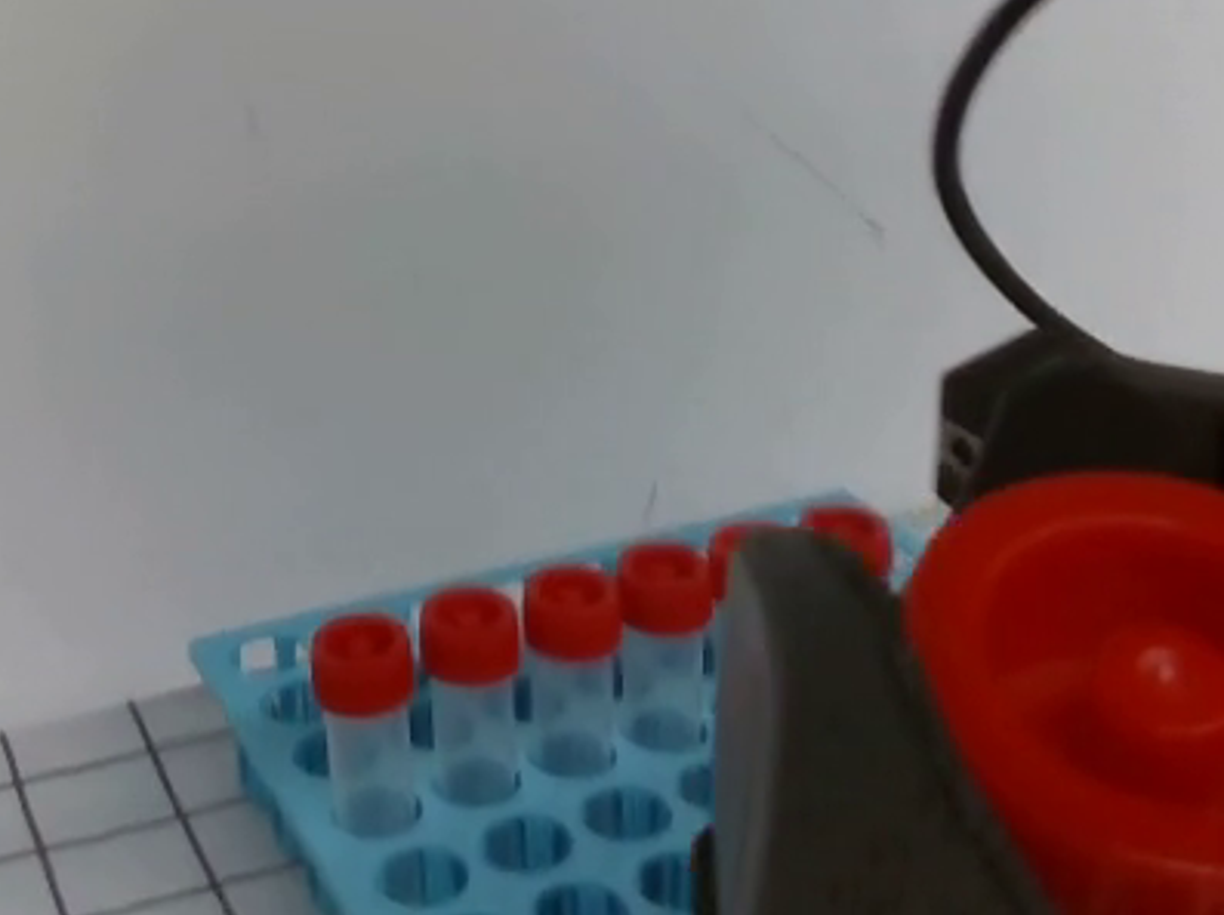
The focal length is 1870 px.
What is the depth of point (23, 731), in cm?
71.3
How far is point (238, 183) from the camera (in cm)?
67.8
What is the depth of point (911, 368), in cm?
81.9
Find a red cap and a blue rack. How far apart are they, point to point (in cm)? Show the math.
Red cap: pixel (359, 660), depth: about 54.4 cm
Blue rack: pixel (578, 845), depth: about 54.4 cm
Difference across the image: about 8.2 cm
Depth difference = 54.4 - 54.4 = 0.0 cm
Distance = sqrt(difference across the image^2 + depth difference^2) = sqrt(8.2^2 + 0.0^2) = 8.2 cm
